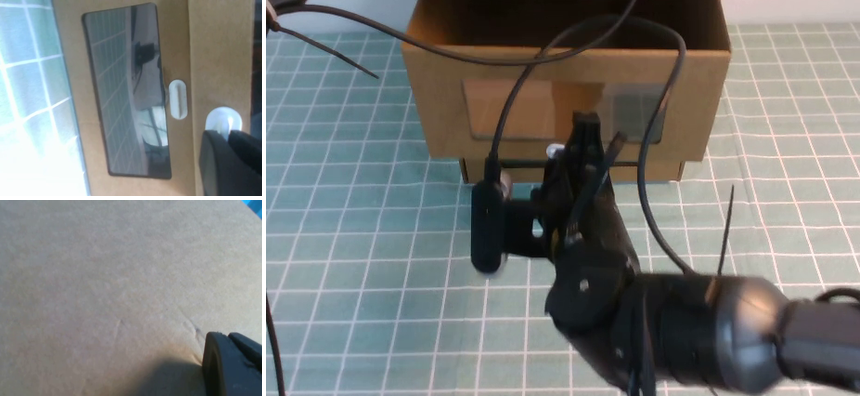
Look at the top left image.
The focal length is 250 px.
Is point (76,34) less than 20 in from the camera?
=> yes
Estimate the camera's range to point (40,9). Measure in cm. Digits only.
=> 23.8
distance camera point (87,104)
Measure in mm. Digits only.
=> 269
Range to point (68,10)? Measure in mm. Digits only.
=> 243
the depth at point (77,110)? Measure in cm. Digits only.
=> 27.5
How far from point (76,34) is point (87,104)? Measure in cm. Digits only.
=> 7.4
